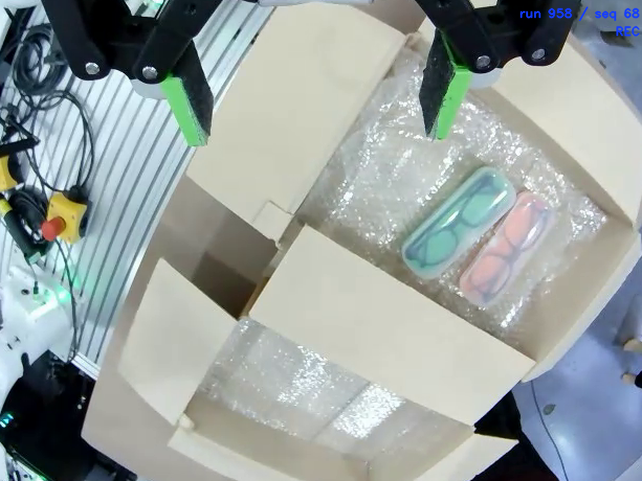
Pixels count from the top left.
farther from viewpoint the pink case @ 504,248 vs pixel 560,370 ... pixel 560,370
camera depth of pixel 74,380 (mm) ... 1765
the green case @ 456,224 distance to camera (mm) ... 432
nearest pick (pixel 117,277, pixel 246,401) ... pixel 246,401
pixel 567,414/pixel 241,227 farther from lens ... pixel 567,414
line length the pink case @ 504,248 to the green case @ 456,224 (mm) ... 91
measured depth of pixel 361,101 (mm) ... 322
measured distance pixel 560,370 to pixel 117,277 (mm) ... 1886
